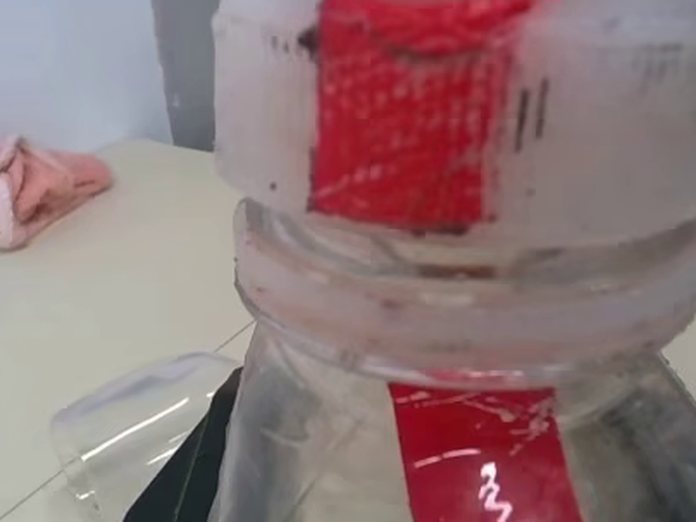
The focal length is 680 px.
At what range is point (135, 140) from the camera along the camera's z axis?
2.730ft

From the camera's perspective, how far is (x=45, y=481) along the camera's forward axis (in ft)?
1.063

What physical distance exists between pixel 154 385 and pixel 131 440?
1.12 inches

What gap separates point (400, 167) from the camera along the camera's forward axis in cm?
6.2

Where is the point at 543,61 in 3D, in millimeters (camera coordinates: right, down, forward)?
(16, -17, 57)

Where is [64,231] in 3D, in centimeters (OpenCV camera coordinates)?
(-24.6, -2.5, 60.3)

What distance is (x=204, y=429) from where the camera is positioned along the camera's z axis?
0.073 m

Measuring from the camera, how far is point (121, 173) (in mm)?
727

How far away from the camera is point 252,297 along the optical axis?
0.215 ft

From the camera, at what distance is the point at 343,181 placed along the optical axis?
0.064m

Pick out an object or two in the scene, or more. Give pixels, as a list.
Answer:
- wine glass (138, 431)

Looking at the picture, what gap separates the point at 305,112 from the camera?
63 millimetres
